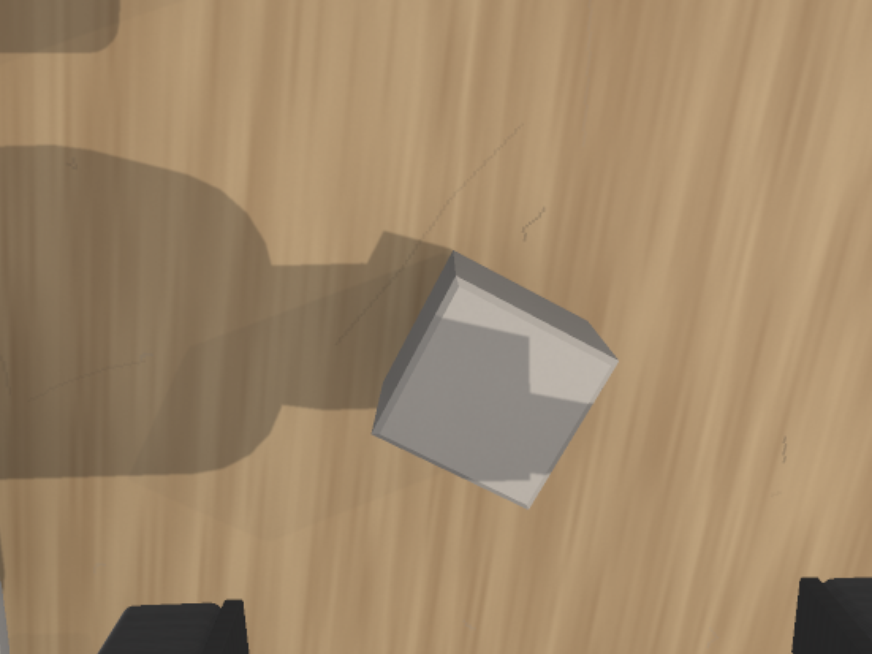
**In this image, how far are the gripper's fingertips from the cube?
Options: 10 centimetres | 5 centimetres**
5 centimetres

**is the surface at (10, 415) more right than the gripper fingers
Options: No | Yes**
No

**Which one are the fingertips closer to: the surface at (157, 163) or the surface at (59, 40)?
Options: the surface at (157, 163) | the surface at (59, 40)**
the surface at (157, 163)

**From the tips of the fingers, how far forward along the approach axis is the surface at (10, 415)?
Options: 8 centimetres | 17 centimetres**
8 centimetres

